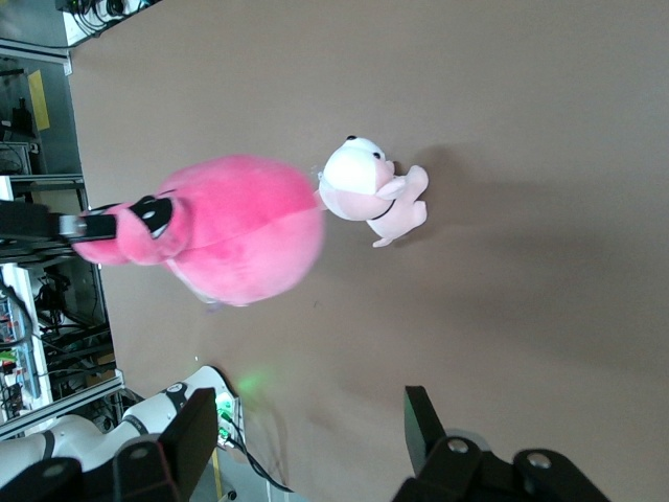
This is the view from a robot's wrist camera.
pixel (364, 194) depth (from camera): 21 inches.
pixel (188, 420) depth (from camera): 5 inches.
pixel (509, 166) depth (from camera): 22 inches.
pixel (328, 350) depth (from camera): 33 inches.
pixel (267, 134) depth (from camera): 33 inches.
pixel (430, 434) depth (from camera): 5 inches.
